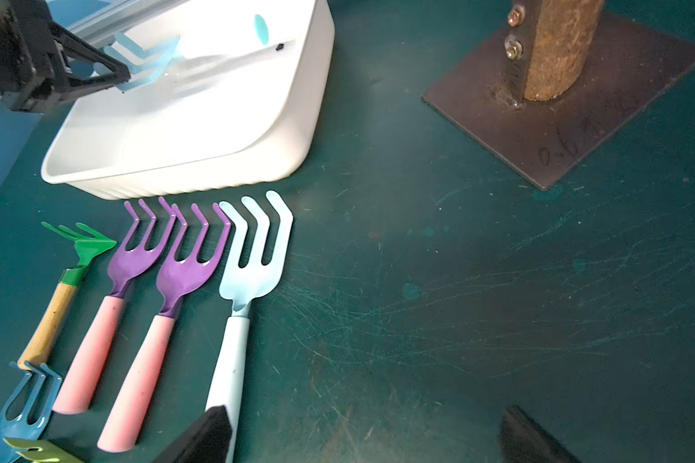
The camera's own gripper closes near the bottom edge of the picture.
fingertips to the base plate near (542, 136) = 9.7 in
